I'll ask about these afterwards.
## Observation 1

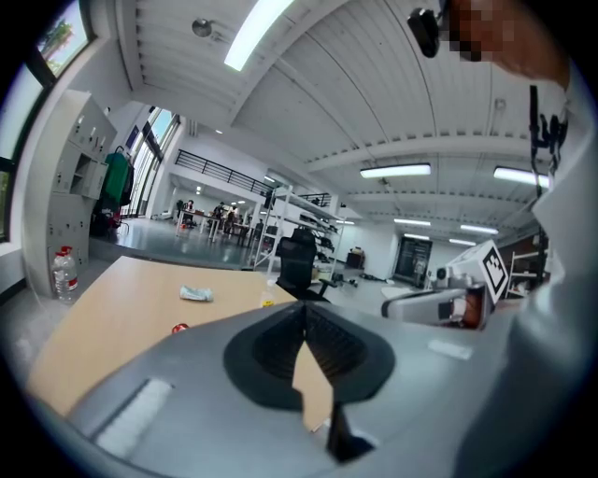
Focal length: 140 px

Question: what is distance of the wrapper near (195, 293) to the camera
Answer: Approx. 0.47 m

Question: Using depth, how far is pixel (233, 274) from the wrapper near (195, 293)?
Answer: Approx. 0.42 m

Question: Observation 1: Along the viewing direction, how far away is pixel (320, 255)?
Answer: Approx. 3.44 m

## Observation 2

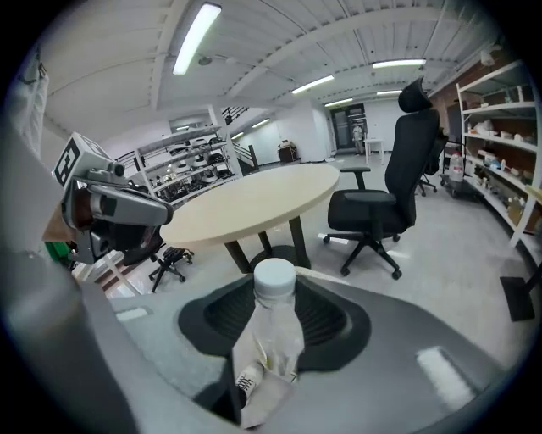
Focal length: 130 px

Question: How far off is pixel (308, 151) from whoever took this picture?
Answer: Approx. 4.95 m

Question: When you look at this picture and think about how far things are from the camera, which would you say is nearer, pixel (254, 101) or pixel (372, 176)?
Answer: Pixel (372, 176)

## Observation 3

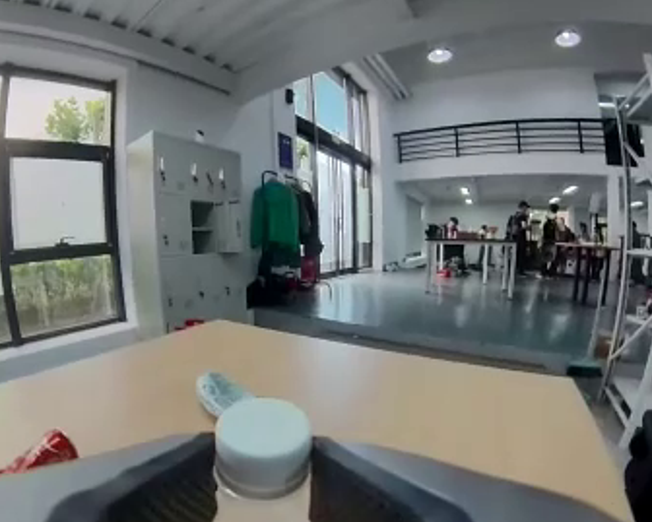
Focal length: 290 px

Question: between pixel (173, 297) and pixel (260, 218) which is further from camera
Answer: Pixel (260, 218)

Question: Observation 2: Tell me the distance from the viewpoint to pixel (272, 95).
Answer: Approx. 3.18 m

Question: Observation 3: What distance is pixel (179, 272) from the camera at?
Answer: Approx. 1.88 m

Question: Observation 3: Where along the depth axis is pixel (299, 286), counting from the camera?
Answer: Approx. 3.55 m

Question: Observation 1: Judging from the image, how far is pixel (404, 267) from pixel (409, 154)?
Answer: Approx. 4.87 m

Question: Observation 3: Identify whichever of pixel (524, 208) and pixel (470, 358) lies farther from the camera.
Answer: Pixel (524, 208)

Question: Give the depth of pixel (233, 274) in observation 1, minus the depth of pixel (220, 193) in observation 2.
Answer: 0.21 m

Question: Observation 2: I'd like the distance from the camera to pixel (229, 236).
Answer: Approx. 0.27 m

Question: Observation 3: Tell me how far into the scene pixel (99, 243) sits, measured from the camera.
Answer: Approx. 1.95 m

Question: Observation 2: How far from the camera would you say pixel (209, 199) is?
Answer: Approx. 0.61 m

